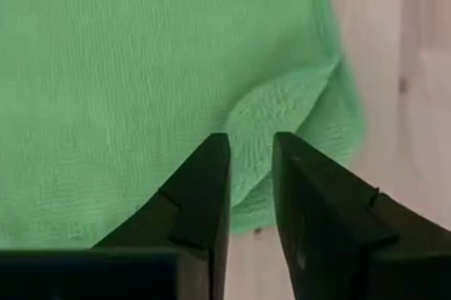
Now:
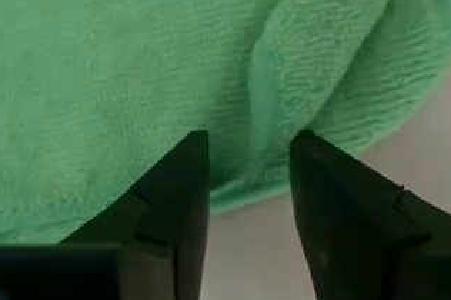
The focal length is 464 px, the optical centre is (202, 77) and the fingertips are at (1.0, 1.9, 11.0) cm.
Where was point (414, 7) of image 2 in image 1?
[333, 107]
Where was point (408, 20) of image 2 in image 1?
[329, 116]
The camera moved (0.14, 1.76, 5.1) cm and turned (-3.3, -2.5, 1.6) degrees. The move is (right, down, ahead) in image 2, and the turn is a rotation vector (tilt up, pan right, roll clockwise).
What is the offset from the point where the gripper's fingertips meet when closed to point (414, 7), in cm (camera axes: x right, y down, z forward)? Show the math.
Same point in image 1: (333, 107)
Lens distortion: small
Corrected for the turn = (333, 107) rotated by (3.3, 2.5, -1.6) degrees = (355, 76)
Parallax in y = 76 - 7 = 69 px
Pixels from centre = 76 - 77 = -1 px
Depth = (focal length * move down - pixels from centre * move ahead) / parallax = (464 * 1.76 - (-1) * 5.1) / 69 = (816.64 - (-5.1)) / 69 = 821.74 / 69 = 11.9 cm
Right of the camera = (x - centre x) * depth / focal length = (414 - 202) * 11.9 / 464 = 5.4 cm
Down from the camera = (y - centre y) * depth / focal length = (7 - 77) * 11.9 / 464 = -1.8 cm
Offset = (right, down, depth) - fingertips = (5.4, -1.8, 11.9) - (1.0, 1.9, 11.0) = (4.4, -3.7, 0.9) cm
If I closed now, would that point be between the fingertips? no
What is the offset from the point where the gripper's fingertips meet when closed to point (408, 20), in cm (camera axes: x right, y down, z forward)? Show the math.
Same point in image 1: (329, 116)
Lens distortion: small
Corrected for the turn = (329, 116) rotated by (3.3, 2.5, -1.6) degrees = (351, 86)
Parallax in y = 86 - 20 = 66 px
Pixels from centre = 86 - 77 = 9 px
Depth = (focal length * move down - pixels from centre * move ahead) / parallax = (464 * 1.76 - 9 * 5.1) / 66 = (816.64 - 45.9) / 66 = 770.74 / 66 = 11.7 cm
Right of the camera = (x - centre x) * depth / focal length = (408 - 202) * 11.7 / 464 = 5.2 cm
Down from the camera = (y - centre y) * depth / focal length = (20 - 77) * 11.7 / 464 = -1.4 cm
Offset = (right, down, depth) - fingertips = (5.2, -1.4, 11.7) - (1.0, 1.9, 11.0) = (4.2, -3.3, 0.7) cm
If I closed now, would that point be between the fingertips? no
